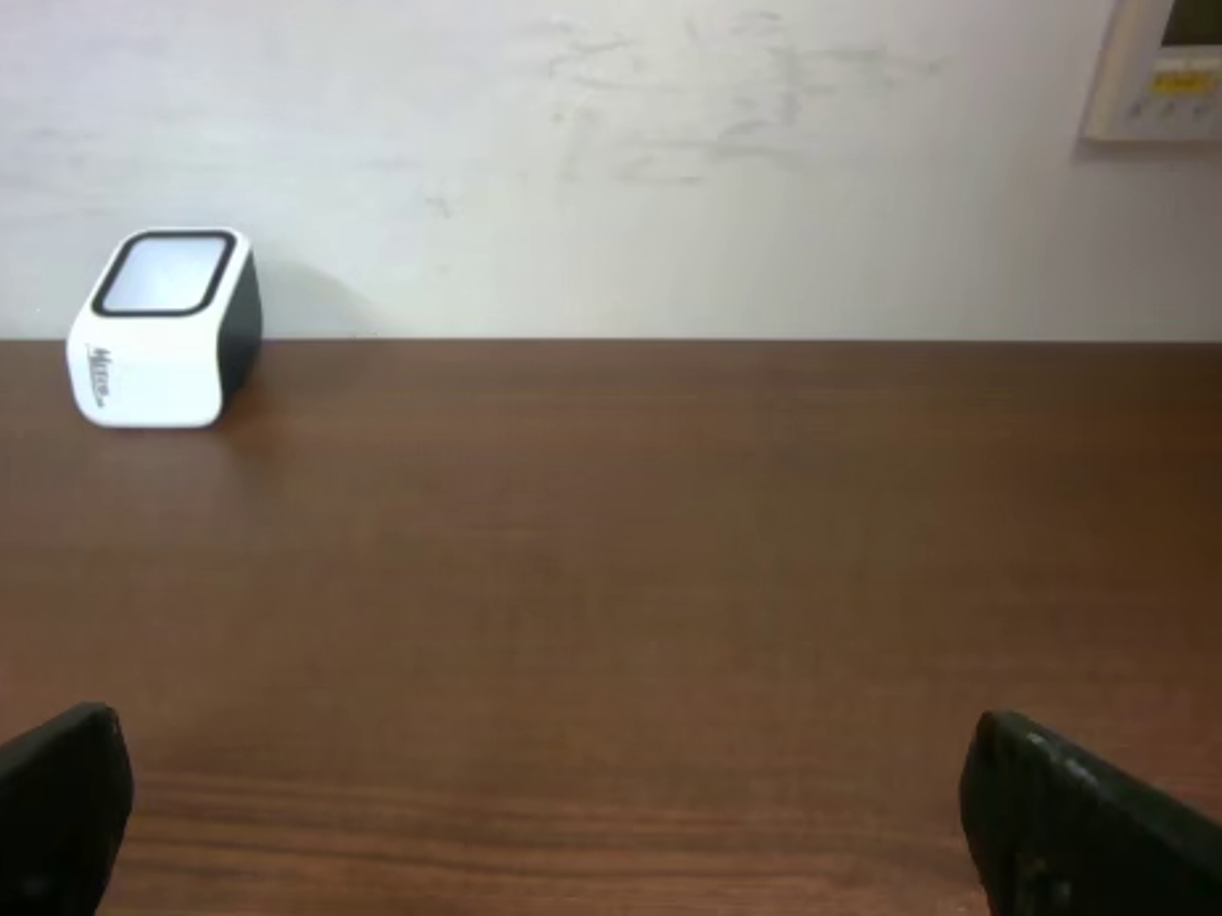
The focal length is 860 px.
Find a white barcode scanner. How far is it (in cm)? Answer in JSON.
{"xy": [164, 336], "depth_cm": 49.4}
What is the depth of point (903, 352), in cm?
60.0
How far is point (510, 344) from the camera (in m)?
0.623
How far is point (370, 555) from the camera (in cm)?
40.5
